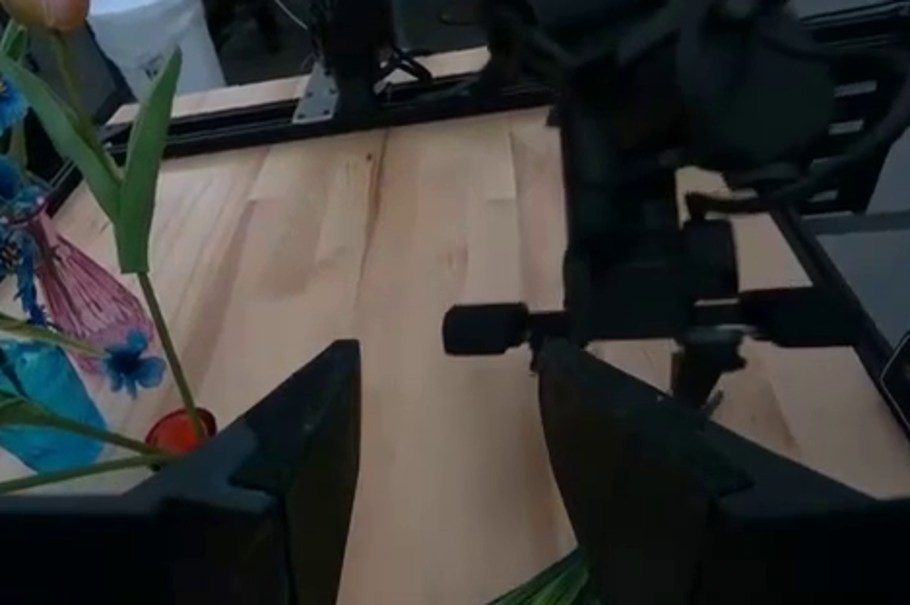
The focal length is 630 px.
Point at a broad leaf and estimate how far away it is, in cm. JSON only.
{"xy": [136, 200], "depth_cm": 26.8}
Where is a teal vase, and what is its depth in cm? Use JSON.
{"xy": [55, 450], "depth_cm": 42.6}
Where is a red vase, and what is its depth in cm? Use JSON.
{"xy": [171, 439], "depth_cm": 31.3}
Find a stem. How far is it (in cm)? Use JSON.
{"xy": [189, 404], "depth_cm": 31.1}
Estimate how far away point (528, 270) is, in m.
0.51
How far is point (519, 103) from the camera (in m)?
0.71
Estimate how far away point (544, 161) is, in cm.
62.4
